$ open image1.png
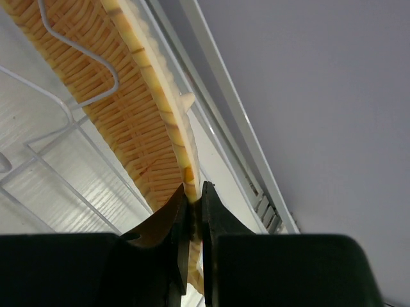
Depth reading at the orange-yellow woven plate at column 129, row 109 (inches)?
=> Roughly 6.1 inches.
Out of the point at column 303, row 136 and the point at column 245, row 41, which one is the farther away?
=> The point at column 303, row 136 lies farther out.
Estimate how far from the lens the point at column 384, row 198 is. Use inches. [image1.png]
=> Estimated at 13.2 inches.
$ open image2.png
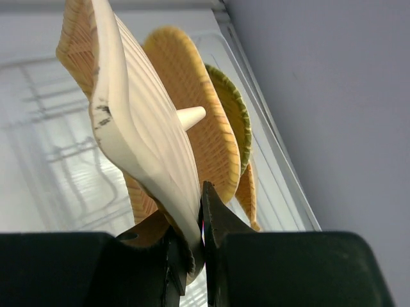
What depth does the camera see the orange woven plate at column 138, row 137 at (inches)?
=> The depth is 2.6 inches.
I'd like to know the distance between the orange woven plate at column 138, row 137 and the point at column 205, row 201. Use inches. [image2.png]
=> The distance is about 2.2 inches.
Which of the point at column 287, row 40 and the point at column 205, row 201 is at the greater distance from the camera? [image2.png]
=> The point at column 287, row 40, by depth.
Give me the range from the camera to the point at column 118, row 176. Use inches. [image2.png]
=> Looks like 15.4 inches.
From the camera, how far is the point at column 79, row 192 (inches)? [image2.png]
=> That's 14.3 inches.
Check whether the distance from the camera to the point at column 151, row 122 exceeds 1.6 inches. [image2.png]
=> Yep
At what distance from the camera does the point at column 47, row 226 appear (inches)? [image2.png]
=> I'd say 13.3 inches.
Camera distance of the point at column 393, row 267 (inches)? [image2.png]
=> Around 17.2 inches.
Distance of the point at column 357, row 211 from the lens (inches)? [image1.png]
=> Approximately 15.2 inches.
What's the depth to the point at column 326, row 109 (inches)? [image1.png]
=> The camera is 11.2 inches from the point at column 326, row 109.
